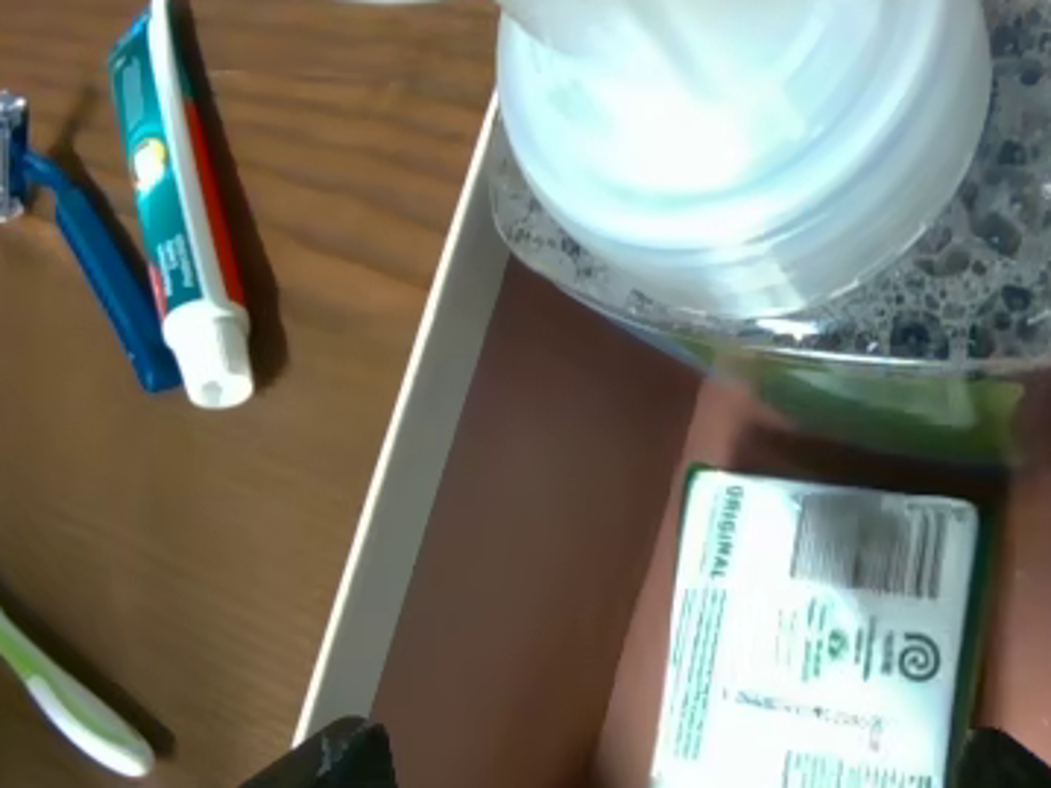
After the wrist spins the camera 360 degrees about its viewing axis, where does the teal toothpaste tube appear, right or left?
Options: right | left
left
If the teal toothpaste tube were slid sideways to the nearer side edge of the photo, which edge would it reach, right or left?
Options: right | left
left
